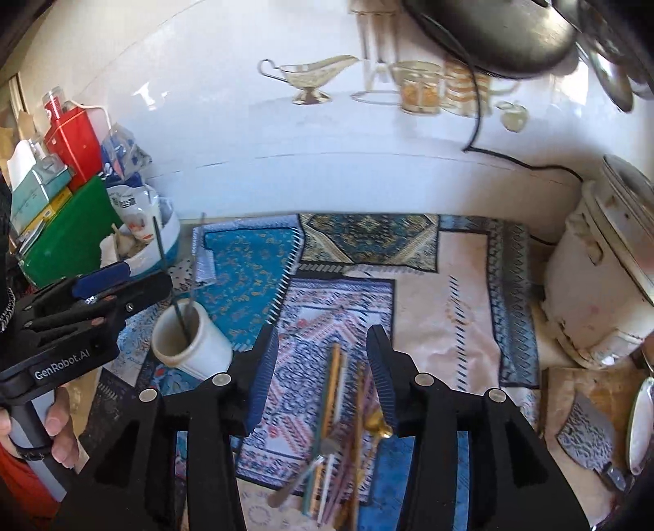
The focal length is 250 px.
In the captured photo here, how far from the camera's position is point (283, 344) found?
0.35m

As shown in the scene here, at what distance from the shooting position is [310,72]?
25.6 cm

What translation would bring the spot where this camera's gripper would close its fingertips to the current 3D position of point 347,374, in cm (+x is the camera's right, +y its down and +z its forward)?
(3.6, 10.2, 18.4)

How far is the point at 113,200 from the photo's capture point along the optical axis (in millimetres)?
371

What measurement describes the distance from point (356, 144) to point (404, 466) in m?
0.43

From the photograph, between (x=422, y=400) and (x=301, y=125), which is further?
(x=301, y=125)

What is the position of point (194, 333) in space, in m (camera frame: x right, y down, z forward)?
(-0.173, 0.088, 0.310)

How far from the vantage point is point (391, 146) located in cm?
31.9

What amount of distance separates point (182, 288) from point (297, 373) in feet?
0.94

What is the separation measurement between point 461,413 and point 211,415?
0.08m

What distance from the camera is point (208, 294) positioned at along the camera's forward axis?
43.3 centimetres

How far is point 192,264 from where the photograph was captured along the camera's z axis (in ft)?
1.57

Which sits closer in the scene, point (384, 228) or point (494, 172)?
point (494, 172)

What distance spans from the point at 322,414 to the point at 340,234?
0.987 ft

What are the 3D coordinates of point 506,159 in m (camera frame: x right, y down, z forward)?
(0.274, -0.163, 0.269)

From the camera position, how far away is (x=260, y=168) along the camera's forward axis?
39.7cm

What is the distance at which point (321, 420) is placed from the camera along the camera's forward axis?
277mm

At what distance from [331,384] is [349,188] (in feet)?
0.97

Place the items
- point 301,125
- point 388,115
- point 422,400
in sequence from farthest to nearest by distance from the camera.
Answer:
1. point 301,125
2. point 388,115
3. point 422,400

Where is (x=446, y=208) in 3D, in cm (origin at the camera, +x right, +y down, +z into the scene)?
(21.0, -10.2, 37.3)

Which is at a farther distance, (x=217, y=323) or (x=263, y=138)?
(x=217, y=323)

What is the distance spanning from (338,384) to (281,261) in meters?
0.25

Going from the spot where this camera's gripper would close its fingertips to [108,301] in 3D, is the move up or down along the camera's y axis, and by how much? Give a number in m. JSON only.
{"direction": "up", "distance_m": 0.019}

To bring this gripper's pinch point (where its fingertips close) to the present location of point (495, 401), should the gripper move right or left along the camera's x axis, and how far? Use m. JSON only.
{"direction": "right", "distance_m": 0.057}

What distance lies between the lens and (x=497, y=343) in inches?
11.53

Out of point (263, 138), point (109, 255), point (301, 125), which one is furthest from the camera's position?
point (109, 255)

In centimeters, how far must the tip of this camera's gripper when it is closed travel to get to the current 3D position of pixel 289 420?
22.2
